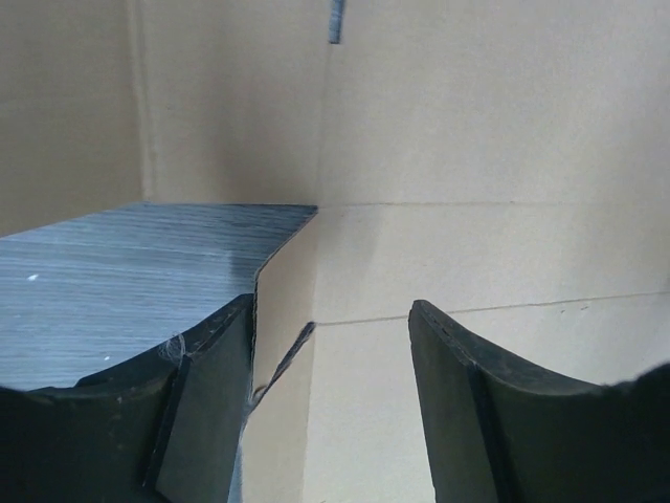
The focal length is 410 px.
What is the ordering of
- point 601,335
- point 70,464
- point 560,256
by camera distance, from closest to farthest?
1. point 70,464
2. point 560,256
3. point 601,335

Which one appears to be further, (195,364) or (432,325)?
(432,325)

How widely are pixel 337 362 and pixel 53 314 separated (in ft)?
0.407

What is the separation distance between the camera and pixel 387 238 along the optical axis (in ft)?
0.605

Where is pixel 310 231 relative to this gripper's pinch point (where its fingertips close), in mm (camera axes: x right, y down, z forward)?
(-8, -26, 20)

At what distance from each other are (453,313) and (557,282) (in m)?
0.065

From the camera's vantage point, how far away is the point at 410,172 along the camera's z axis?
0.174 meters

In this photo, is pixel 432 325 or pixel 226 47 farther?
pixel 226 47

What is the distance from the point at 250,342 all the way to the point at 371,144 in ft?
0.291

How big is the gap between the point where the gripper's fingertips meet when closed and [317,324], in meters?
0.046

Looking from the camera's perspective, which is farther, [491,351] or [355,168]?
[355,168]

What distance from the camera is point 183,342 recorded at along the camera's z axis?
0.323 ft

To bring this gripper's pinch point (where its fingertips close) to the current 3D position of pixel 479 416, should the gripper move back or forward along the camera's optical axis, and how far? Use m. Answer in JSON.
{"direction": "back", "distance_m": 0.074}

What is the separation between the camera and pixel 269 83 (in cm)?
14.3

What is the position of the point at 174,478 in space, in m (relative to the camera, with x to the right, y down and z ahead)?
(-0.030, 0.042, 0.076)

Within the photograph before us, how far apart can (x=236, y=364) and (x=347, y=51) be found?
112 millimetres

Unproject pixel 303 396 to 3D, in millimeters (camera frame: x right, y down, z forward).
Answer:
(-16, 71, 204)

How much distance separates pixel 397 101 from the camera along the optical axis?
159 millimetres

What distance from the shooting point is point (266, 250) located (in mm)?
174

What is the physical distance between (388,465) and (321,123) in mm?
206

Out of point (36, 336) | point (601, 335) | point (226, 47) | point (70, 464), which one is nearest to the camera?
point (70, 464)

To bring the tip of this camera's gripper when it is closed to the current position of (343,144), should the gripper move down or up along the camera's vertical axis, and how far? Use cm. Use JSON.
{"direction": "up", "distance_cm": 6.0}

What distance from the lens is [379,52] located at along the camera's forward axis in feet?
0.489

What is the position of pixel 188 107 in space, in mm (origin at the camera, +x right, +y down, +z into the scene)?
(-50, -50, 139)

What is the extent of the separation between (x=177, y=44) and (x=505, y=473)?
0.473ft

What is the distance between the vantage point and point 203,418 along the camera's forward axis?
3.55 inches

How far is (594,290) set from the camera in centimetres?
23.8
